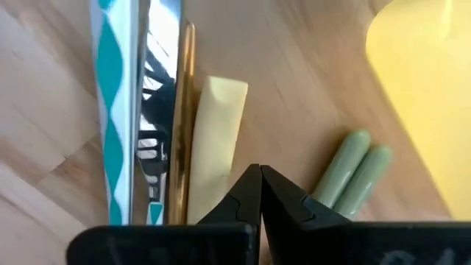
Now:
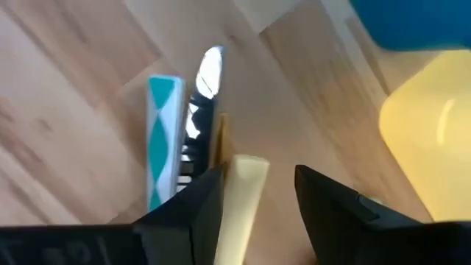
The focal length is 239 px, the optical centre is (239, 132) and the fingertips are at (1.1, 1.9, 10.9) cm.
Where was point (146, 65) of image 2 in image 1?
out of view
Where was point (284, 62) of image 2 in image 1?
out of view
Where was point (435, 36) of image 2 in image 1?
out of view
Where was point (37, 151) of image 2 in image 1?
out of view
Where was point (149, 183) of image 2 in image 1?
[102, 114]
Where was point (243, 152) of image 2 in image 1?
[217, 74]
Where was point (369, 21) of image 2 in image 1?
out of view
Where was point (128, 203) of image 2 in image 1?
[78, 144]
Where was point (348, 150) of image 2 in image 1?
[333, 76]
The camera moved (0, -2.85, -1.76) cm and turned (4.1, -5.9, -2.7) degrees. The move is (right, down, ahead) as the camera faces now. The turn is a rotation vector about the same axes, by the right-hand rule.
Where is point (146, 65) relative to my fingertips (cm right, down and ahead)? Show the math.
Same point in image 1: out of view, so can't triangulate
Depth by eye: about 11.8 cm
Right of the camera = (x - centre x) * depth / focal length = (146 - 239) * 11.8 / 239 = -4.6 cm
Down from the camera = (y - centre y) * depth / focal length = (65 - 132) * 11.8 / 239 = -3.3 cm
From the fingertips = (right, down, depth) - fingertips = (-4.6, -3.3, 11.8) - (1.1, 1.9, 10.9) = (-5.7, -5.2, 0.9) cm
Would closing now pinch that exact spot? no
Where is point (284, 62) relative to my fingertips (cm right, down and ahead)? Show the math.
Same point in image 1: out of view, so can't triangulate
Depth by eye: about 12.7 cm
Right of the camera = (x - centre x) * depth / focal length = (284 - 239) * 12.7 / 239 = 2.4 cm
Down from the camera = (y - centre y) * depth / focal length = (62 - 132) * 12.7 / 239 = -3.7 cm
From the fingertips = (right, down, depth) - fingertips = (2.4, -3.7, 12.7) - (1.1, 1.9, 10.9) = (1.3, -5.6, 1.8) cm
Would closing now pinch that exact spot? no
